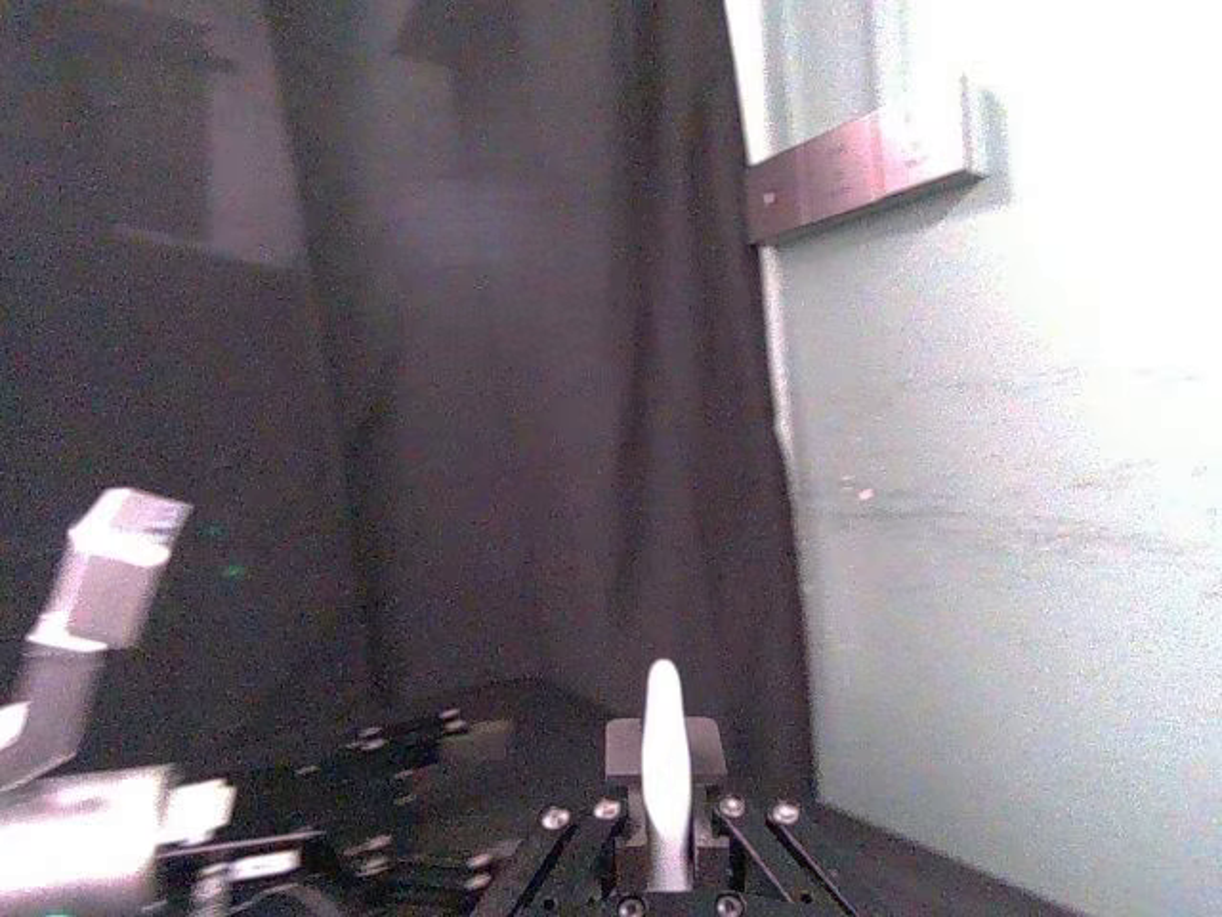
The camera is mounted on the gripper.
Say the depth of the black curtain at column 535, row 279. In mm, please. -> About 815 mm.
